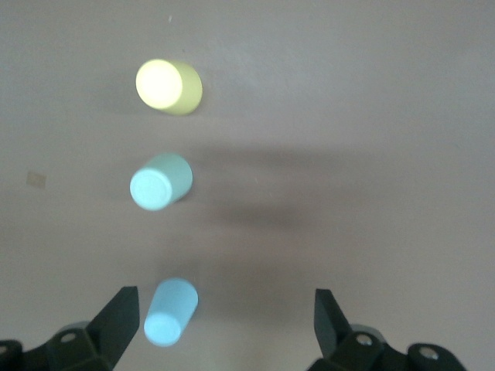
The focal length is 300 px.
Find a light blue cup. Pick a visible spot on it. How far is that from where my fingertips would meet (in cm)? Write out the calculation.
Where the fingertips would meet: pixel (229, 295), depth ≈ 16.4 cm
Light blue cup: pixel (171, 311), depth ≈ 45.5 cm
Forward = object depth - fingertip depth = 45.5 - 16.4 = 29.1 cm
Right of the fingertips ≈ -10.8 cm
Down from the fingertips ≈ 13.1 cm
Total distance = √(forward² + right² + down²) = √(29.1² + (-10.8)² + 13.1²) = 33.7 cm
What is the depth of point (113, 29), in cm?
41.9
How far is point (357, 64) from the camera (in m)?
0.421
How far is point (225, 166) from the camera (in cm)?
46.3
